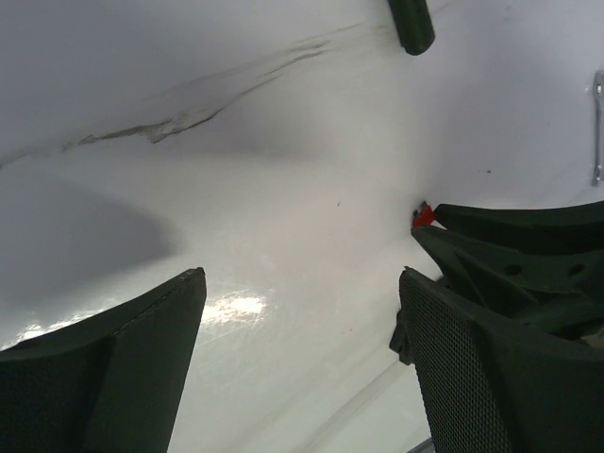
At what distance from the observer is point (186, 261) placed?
165 mm

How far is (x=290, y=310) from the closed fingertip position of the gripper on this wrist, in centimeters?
6.9

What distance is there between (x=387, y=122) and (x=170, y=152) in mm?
129

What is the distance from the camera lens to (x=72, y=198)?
0.132 meters

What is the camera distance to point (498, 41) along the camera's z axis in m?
0.264

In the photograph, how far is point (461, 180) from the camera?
11.21 inches

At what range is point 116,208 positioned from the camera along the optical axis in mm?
142

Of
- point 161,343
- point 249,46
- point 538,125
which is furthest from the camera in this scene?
point 538,125

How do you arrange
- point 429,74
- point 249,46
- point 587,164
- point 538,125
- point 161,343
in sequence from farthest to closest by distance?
point 587,164 → point 538,125 → point 429,74 → point 249,46 → point 161,343

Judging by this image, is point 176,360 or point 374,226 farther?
point 374,226

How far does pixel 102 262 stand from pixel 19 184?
0.039m

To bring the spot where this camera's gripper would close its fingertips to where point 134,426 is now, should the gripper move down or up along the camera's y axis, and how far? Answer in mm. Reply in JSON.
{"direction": "down", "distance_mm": 31}

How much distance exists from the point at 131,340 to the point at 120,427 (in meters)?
0.019

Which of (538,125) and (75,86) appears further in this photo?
(538,125)

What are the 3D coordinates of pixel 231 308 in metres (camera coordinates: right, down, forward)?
(-0.036, 0.041, 0.187)

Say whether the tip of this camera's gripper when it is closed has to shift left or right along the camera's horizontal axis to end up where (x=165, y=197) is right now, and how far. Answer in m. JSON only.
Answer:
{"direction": "left", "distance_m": 0.050}

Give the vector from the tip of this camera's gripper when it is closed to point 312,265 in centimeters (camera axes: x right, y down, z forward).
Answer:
(1.2, 0.4, 6.4)

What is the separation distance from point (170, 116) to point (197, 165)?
0.073 ft

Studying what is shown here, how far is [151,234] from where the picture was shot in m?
0.153

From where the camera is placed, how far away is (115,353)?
8.1 cm

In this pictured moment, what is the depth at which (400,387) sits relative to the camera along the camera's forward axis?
0.317 m

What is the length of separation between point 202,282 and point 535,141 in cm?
34.5

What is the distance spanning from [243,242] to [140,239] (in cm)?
4.9

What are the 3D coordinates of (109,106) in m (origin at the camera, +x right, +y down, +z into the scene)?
(-0.069, -0.044, 0.131)

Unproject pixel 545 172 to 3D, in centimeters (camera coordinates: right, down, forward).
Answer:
(25.4, -5.8, 38.2)

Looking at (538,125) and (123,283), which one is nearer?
(123,283)

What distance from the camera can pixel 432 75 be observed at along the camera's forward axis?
23.1 cm
